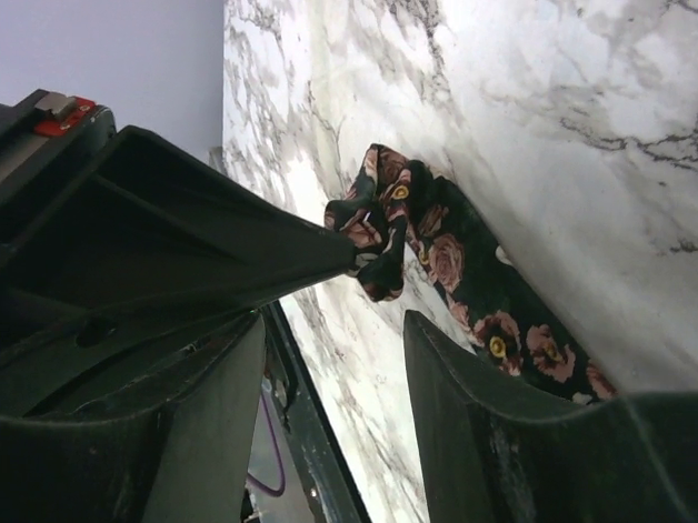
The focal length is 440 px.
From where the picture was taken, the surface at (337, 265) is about 14.4 centimetres away.
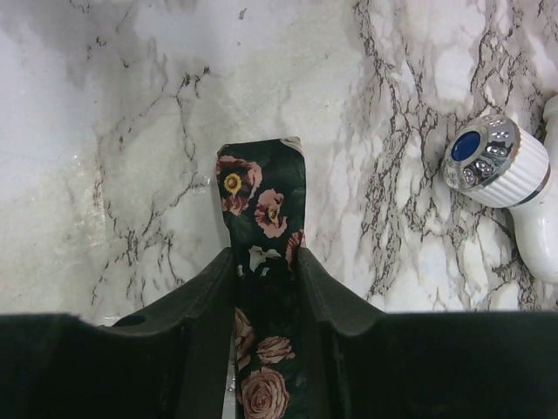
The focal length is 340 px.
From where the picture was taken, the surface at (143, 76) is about 15.1 centimetres away.
